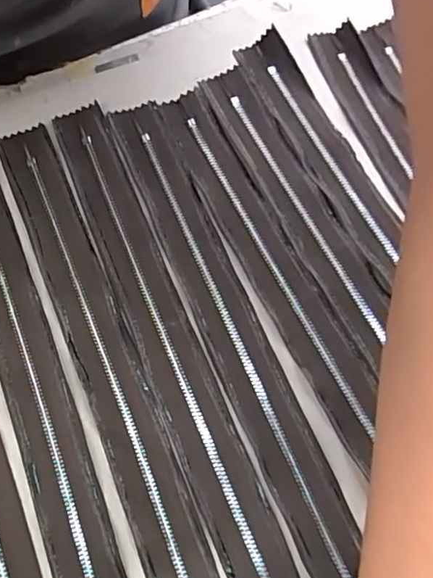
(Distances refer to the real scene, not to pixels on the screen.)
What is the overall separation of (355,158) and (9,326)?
0.751 ft

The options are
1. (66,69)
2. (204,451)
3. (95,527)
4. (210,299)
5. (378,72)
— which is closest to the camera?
(95,527)

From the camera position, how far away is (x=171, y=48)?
343mm

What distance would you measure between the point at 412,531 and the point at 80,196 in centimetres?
22.7

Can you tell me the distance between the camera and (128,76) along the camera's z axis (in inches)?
12.87

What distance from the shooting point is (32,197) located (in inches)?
11.30

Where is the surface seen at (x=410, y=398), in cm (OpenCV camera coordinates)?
(5.8, 3.5, 17.4)

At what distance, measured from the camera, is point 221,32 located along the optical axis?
355 mm

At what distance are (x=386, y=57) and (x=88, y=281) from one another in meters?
0.247

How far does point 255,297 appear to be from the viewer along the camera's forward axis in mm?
290

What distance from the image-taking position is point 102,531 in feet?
0.760

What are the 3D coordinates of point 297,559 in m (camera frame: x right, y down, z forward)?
(0.036, 0.127, 0.246)

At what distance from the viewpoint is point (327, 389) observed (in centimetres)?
27.9

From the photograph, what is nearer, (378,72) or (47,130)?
(47,130)

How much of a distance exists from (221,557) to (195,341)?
104 mm

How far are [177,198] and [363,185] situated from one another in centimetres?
11.2

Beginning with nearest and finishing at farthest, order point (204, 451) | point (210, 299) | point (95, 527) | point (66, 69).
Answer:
point (95, 527) < point (204, 451) < point (210, 299) < point (66, 69)

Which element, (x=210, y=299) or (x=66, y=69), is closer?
(x=210, y=299)

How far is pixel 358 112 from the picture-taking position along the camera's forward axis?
1.142ft

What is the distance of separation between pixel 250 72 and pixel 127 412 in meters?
0.226

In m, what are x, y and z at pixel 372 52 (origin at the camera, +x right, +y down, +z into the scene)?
(0.095, -0.151, 0.363)

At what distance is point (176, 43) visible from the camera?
1.131 feet

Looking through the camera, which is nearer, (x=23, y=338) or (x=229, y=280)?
(x=23, y=338)
